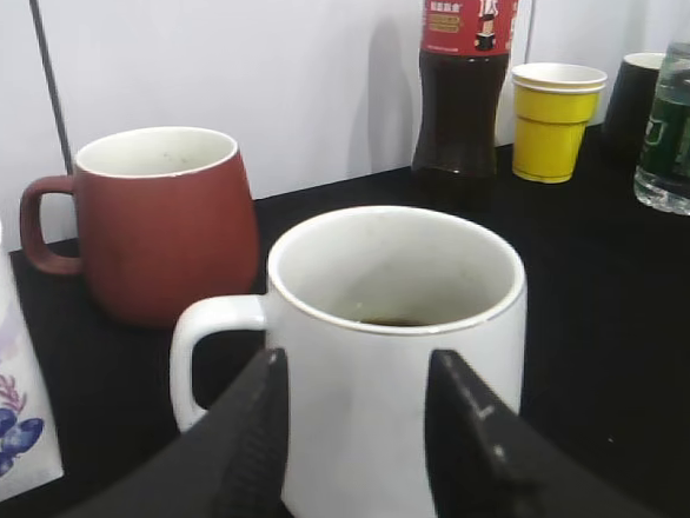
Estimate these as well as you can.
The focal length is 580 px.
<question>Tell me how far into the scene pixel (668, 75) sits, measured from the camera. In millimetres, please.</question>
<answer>398 mm</answer>
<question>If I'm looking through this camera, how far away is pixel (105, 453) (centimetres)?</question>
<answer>22 cm</answer>
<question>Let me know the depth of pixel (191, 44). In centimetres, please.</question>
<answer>37 cm</answer>
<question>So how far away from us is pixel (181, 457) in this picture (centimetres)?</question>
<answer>8 cm</answer>
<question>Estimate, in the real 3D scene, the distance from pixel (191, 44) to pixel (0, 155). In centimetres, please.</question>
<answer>13 cm</answer>
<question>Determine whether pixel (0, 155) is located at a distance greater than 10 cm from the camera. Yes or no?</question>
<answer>yes</answer>
